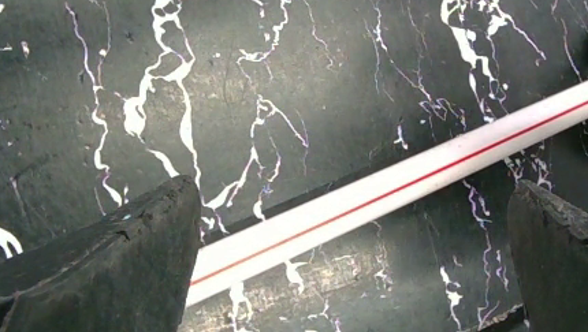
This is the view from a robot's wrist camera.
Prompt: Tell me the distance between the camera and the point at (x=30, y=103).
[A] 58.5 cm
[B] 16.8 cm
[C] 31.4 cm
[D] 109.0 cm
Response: [C] 31.4 cm

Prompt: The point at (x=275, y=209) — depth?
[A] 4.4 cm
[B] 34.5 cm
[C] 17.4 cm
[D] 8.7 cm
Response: [B] 34.5 cm

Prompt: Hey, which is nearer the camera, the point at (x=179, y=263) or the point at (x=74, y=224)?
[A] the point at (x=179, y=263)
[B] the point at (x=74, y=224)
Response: [A] the point at (x=179, y=263)

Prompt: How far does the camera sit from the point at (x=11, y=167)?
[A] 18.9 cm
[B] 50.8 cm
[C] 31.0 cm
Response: [C] 31.0 cm

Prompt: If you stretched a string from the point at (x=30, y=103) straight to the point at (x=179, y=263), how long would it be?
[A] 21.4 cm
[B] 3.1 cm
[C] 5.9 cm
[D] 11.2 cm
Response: [A] 21.4 cm

